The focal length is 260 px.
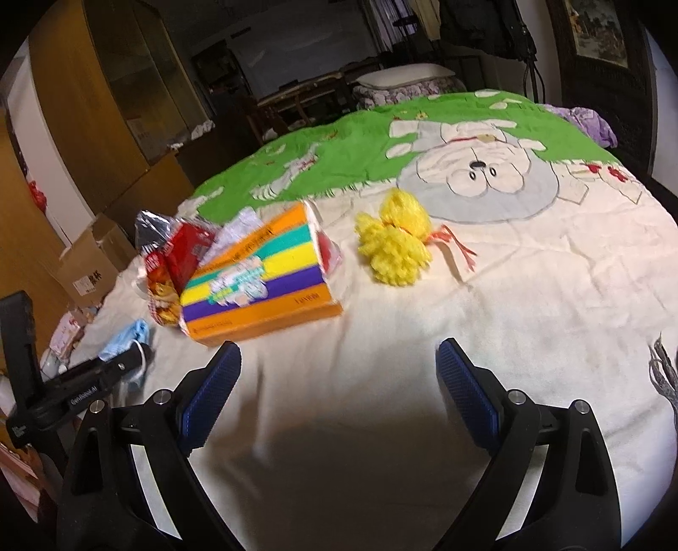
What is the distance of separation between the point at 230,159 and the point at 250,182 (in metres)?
1.155

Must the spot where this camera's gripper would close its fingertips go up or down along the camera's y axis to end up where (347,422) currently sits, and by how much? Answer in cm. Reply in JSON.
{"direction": "down", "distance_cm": 3.5}

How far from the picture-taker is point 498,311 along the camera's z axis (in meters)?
0.121

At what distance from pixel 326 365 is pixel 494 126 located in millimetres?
390

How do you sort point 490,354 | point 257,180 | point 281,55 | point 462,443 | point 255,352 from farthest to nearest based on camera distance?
point 281,55 > point 257,180 > point 255,352 > point 490,354 > point 462,443

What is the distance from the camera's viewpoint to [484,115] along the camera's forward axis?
33.6 cm

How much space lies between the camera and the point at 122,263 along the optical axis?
76.9cm

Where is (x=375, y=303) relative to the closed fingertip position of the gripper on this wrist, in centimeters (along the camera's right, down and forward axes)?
(2.0, -1.7, 2.6)

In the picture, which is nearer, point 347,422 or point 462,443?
point 462,443

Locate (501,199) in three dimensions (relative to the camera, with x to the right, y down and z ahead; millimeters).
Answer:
(135, -61, 183)

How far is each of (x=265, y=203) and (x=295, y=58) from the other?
3758mm

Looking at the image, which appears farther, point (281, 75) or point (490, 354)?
point (281, 75)

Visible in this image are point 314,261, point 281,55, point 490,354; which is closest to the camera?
point 490,354

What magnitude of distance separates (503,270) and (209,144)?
1.426m

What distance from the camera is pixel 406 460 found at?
87 millimetres

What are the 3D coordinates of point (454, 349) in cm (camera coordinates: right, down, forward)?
(4.6, 3.2, 9.6)

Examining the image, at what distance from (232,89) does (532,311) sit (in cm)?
423.9

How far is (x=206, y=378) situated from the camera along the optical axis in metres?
0.079

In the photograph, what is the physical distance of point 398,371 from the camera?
0.119 meters

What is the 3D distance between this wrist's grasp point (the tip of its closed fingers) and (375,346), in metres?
0.018

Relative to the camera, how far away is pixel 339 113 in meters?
2.856

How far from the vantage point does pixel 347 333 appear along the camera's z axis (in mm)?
147

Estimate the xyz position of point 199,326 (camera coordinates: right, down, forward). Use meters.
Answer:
(-0.094, 0.036, 0.153)

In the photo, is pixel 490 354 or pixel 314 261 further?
pixel 314 261

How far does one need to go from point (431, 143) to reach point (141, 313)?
1.454 ft

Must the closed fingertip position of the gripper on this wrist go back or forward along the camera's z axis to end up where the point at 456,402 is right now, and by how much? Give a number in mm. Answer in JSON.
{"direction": "back", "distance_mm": 42}

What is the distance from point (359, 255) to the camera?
7.49 inches
